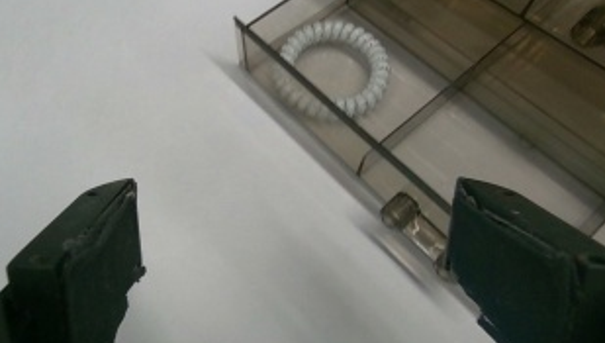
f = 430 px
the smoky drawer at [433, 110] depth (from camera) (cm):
19.3
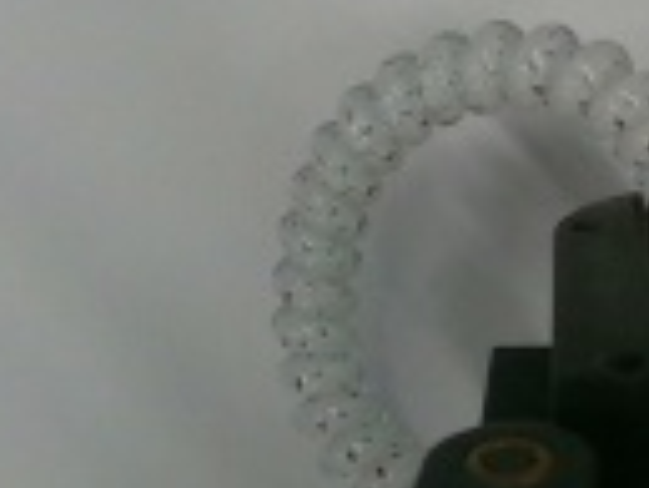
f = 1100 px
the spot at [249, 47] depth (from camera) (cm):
14.9
